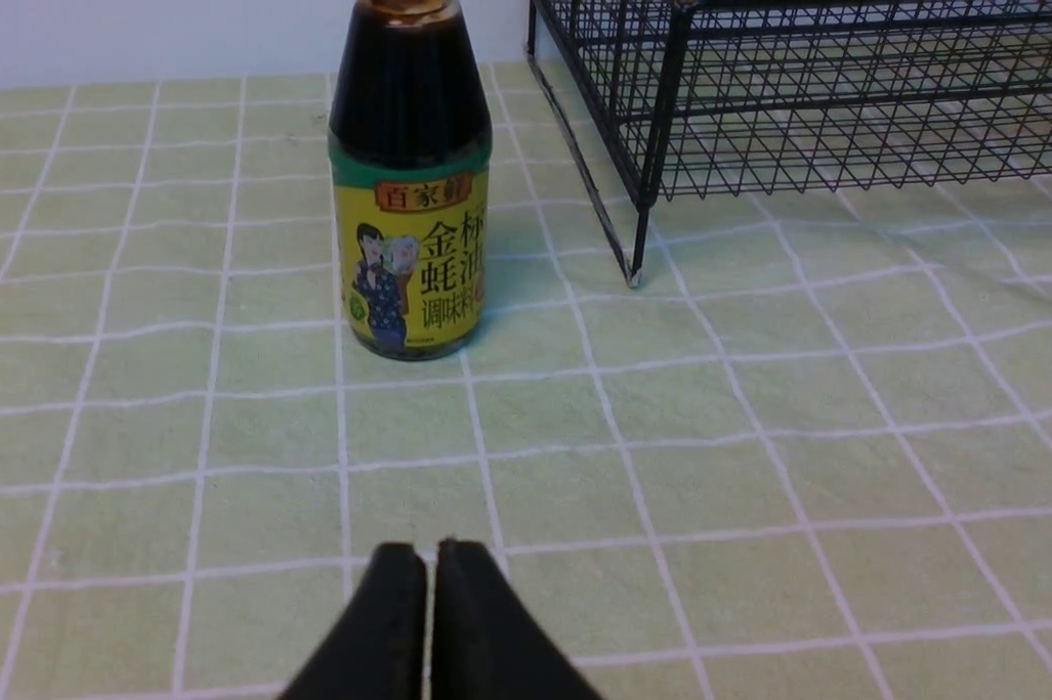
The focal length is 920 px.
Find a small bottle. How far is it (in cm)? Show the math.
Pixel: (408, 121)
Edge pixels: (333, 180), (487, 180)
Size in pixels = 487 - 333 = 154 px
Actual size ≈ 5.3 cm
Distance = focal length * actual size / size in pixels = 920 * 5.3 / 154 = 31.7 cm
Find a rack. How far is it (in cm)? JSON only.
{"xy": [954, 57], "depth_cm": 56.9}
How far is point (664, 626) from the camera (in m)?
0.277
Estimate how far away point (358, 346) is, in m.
0.375
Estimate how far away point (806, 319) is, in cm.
38.4
